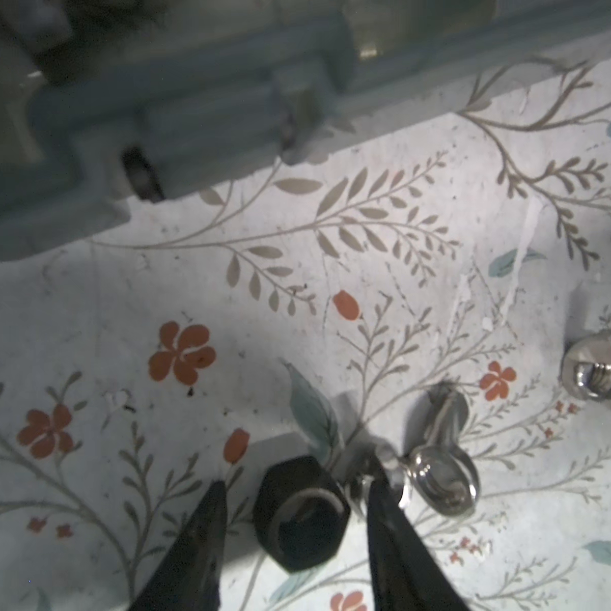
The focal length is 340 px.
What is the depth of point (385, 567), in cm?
7.7
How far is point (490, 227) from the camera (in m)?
0.11
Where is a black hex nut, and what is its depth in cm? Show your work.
Location: (302, 516)
Opposite edges: (255, 535), (342, 492)
Span in pixels = sqrt((342 - 255)^2 + (535 - 492)^2) = 97 px
Physical span: about 2.5 cm
Distance = focal length * physical span / span in pixels = 340 * 2.5 / 97 = 8.8 cm
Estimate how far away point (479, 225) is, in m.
0.11
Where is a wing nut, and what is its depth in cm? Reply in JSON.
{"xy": [442, 476], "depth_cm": 10.3}
